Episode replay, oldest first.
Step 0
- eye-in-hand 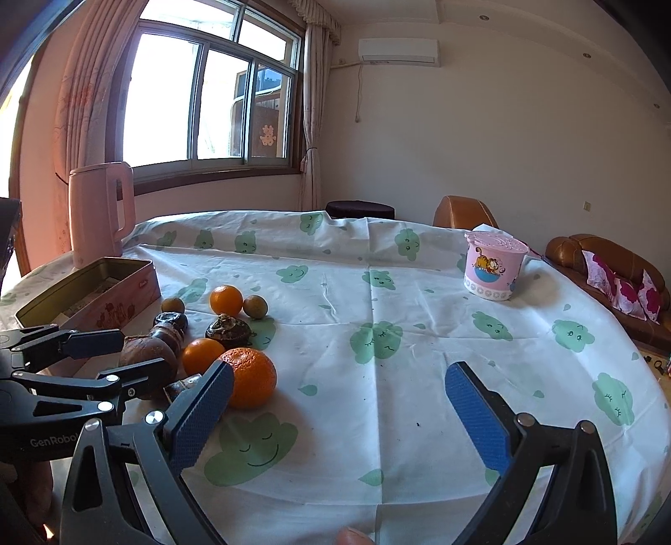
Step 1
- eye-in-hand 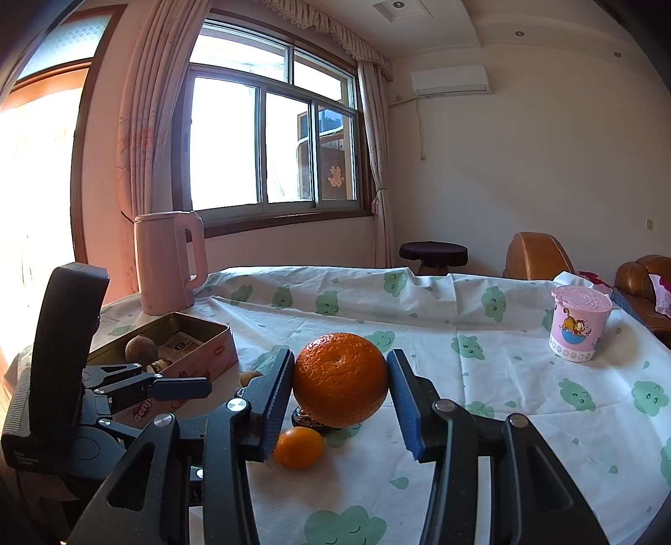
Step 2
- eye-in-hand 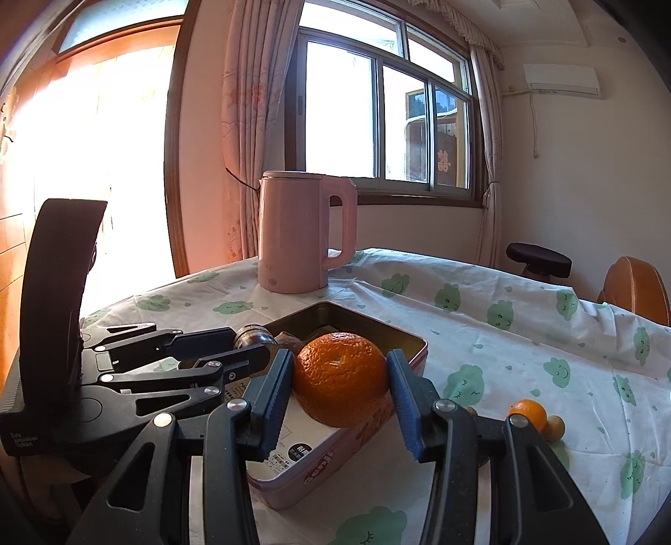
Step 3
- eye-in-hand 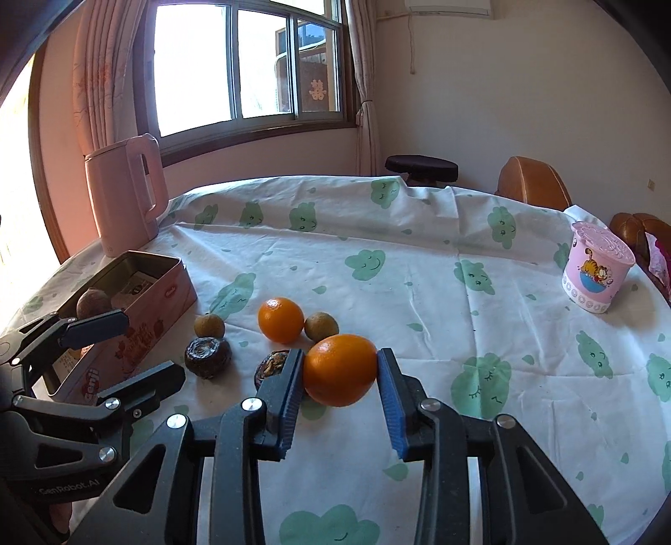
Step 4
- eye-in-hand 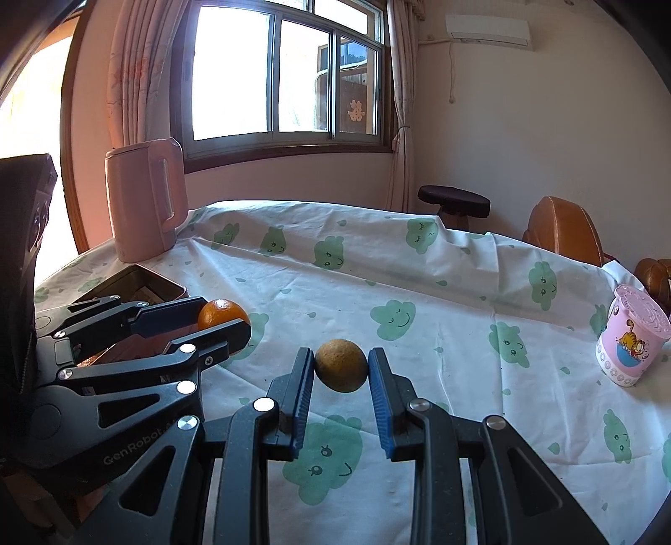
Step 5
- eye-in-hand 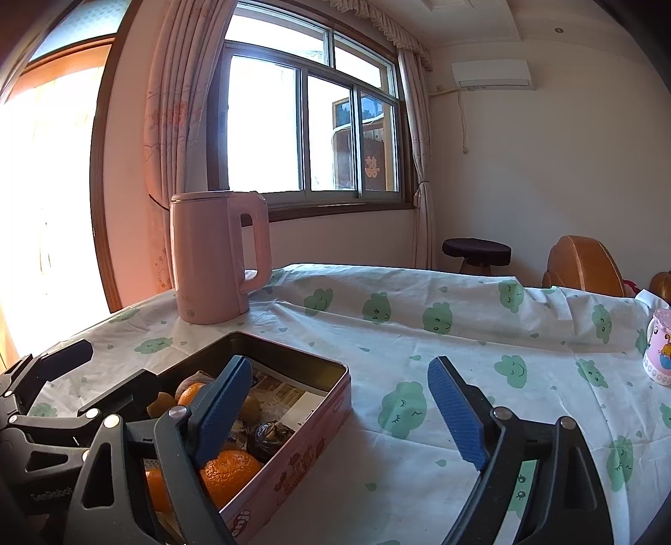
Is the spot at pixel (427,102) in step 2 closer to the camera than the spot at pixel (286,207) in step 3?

No.

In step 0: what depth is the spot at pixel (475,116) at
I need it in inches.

68.8 inches.

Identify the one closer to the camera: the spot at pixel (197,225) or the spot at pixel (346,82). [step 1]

The spot at pixel (197,225).

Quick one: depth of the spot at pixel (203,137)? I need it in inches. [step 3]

41.4 inches.

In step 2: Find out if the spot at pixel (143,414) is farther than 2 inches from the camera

Yes.

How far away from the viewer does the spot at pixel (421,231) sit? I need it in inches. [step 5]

87.5 inches.

